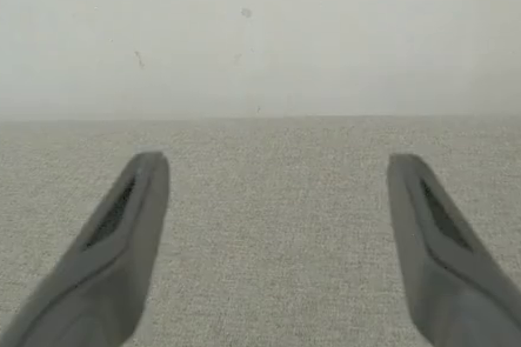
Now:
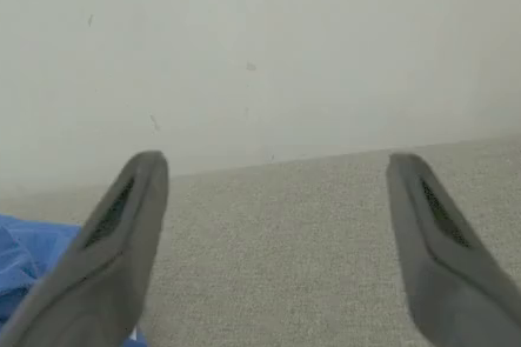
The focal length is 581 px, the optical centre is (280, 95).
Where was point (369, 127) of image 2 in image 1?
[361, 88]
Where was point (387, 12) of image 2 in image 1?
out of view
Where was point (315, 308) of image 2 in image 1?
[297, 282]
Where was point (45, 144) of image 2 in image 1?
[21, 68]
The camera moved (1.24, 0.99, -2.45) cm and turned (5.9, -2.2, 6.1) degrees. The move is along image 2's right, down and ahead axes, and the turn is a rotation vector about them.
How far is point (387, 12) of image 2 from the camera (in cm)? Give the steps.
In image 1: out of view, so can't triangulate
Depth ≈ 54.5 cm
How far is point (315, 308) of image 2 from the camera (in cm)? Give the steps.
In image 1: (297, 282)
Lens distortion: small
With the camera's turn undone = (297, 282) rotated by (-5.9, 2.2, -6.1) degrees = (344, 347)
Disparity in y = 347 − 308 = 39 px
Pixels from centre = 347 − 95 = 252 px
Depth = (focal length × move down − pixels from centre × move ahead) ÷ disparity = (581 × 0.99 − 252 × (-2.45)) ÷ 39 = (575.19 − (-617.4)) ÷ 39 = 1192.59 ÷ 39 = 30.6 cm
